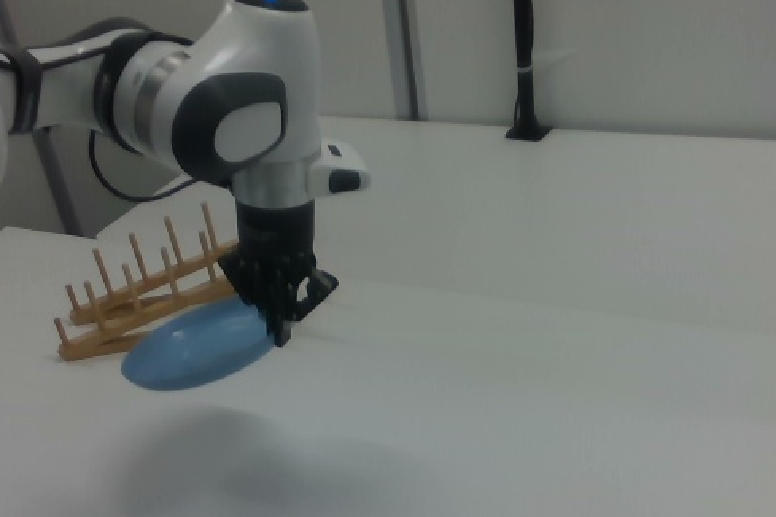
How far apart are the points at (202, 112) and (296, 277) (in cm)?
23.7
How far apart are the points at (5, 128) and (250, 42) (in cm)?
22.7
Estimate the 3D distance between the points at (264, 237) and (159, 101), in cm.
18.7
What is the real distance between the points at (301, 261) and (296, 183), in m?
0.091
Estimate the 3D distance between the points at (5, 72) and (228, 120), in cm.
16.7
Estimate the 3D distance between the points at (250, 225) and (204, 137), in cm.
15.8
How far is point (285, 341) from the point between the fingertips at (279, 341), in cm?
1.7
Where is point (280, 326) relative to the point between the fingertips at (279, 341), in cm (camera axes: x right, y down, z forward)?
0.4, -1.5, -2.5
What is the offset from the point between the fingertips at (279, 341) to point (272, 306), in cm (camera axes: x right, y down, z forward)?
-0.3, -3.6, -2.8
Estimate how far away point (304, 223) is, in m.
0.912
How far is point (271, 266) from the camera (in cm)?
95.4
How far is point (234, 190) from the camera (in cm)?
88.4
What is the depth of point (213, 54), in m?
0.765
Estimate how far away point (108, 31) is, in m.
0.811
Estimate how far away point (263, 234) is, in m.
0.903
